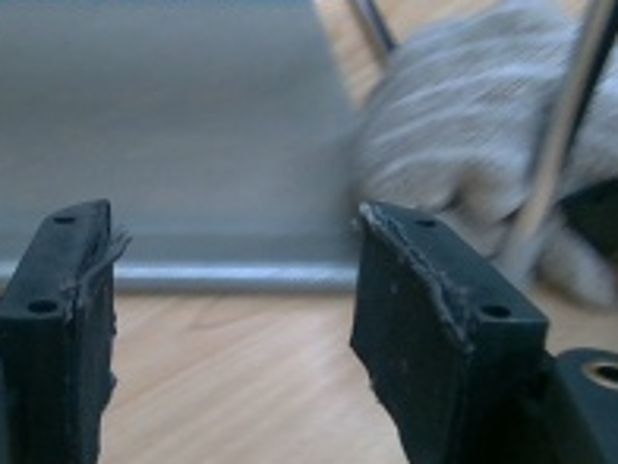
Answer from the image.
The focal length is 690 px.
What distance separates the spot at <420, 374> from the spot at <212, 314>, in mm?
Around 147 mm
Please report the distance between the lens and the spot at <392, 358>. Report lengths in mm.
Around 94 mm
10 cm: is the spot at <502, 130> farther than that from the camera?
Yes
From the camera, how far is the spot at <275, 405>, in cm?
Around 20.3 cm
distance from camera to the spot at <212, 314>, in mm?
Around 226 mm
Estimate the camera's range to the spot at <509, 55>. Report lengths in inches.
Around 8.9 in
